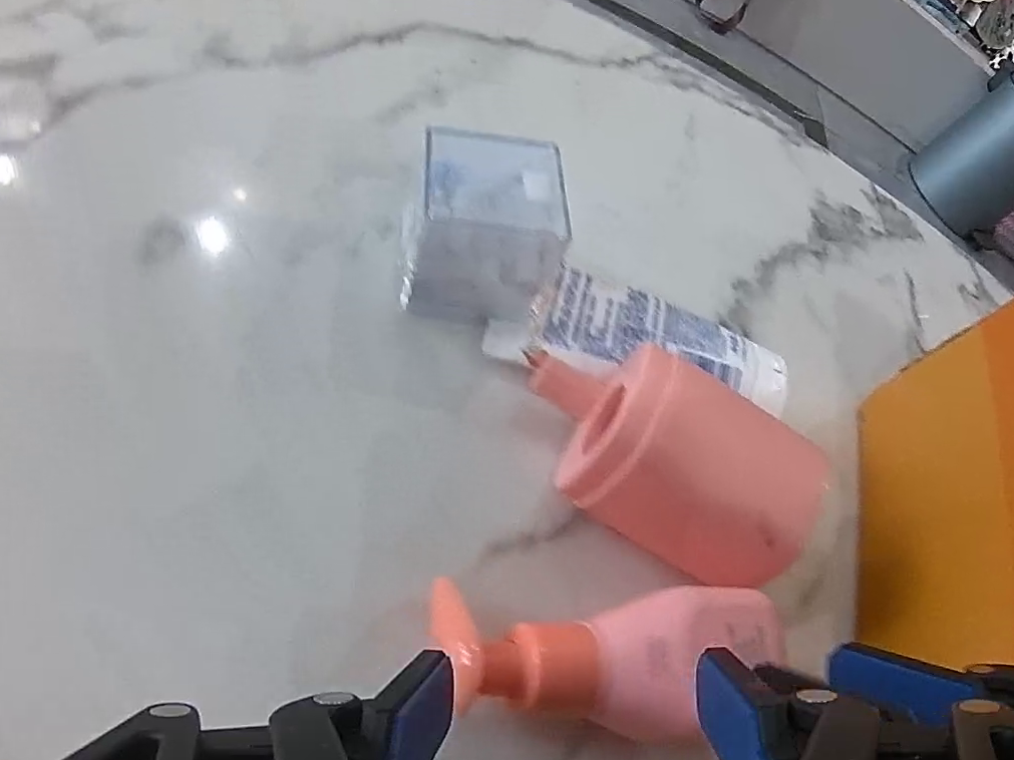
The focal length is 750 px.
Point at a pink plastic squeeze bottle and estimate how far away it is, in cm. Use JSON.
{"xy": [670, 458], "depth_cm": 21.0}
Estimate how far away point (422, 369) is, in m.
0.243
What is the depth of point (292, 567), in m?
0.199
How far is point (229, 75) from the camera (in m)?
0.251
